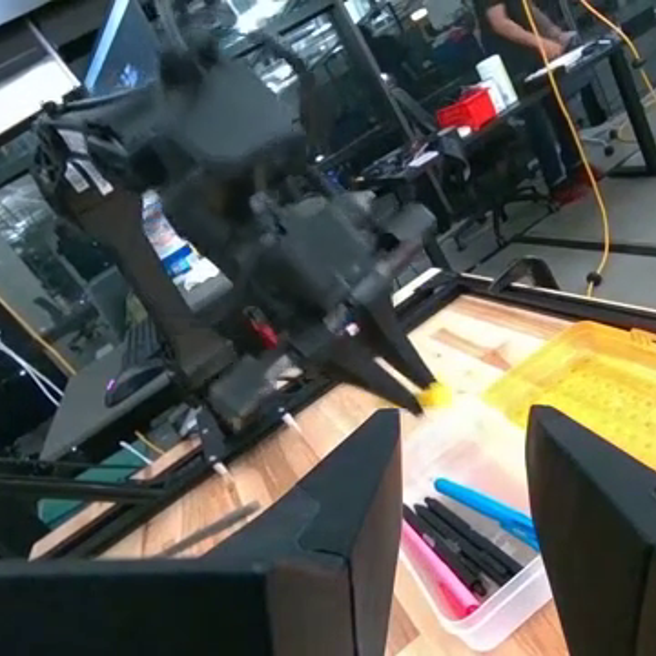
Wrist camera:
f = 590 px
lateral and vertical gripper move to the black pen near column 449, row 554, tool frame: 0.8 in to the right; 9.9 in down
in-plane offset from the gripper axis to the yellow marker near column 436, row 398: 0.3 in to the right; 4.6 in down
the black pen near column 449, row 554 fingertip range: 14.0 in
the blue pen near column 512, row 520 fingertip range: 13.3 in
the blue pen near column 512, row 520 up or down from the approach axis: down
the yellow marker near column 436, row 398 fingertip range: 10.3 in
